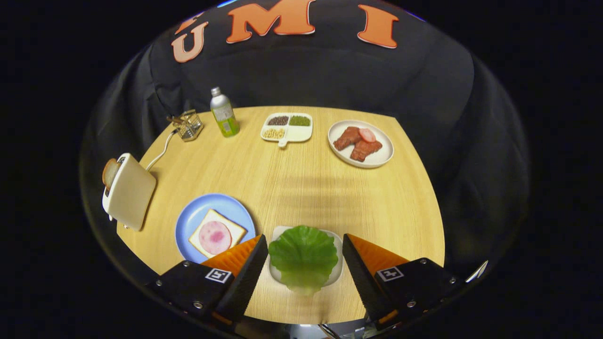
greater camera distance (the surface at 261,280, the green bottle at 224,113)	The green bottle at 224,113
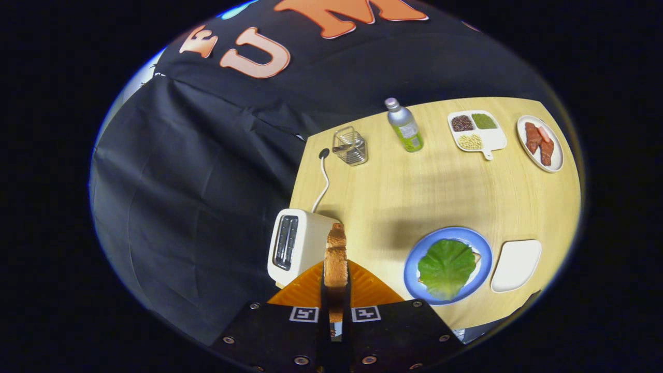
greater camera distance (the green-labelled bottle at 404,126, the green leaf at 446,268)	The green-labelled bottle
